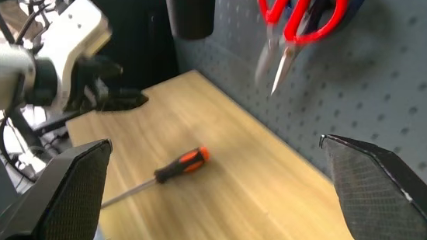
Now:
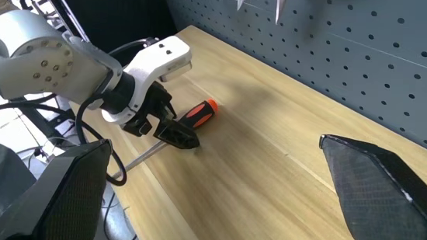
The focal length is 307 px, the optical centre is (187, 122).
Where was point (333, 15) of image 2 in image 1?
[325, 97]
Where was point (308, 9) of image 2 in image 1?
[304, 86]
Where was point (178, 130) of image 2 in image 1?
[168, 171]
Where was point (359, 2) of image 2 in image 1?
[348, 92]
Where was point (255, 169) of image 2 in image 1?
[236, 223]
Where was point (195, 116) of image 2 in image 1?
[187, 161]
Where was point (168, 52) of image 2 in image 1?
moved
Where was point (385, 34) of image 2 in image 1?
[367, 124]
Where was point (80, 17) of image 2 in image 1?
hidden
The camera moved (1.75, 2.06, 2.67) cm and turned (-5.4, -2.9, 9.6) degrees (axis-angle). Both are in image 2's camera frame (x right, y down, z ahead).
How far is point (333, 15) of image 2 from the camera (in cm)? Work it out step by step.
Same point in image 1: (325, 97)
Lens distortion: small
Without the rotation = (325, 97) rotated by (5.4, 2.9, -9.6) degrees = (338, 42)
Disparity in y = 42 - 15 = 27 px
Pixels from centre = 42 - 122 = -80 px
Depth = (focal length × move down - pixels from centre × move ahead) / disparity = (307 × 2.06 - (-80) × 2.67) / 27 = (632.42 - (-213.6)) / 27 = 846.02 / 27 = 31.3 cm
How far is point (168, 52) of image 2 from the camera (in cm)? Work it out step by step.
Same point in image 1: it moved, so can't triangulate
Depth ≈ 34.1 cm
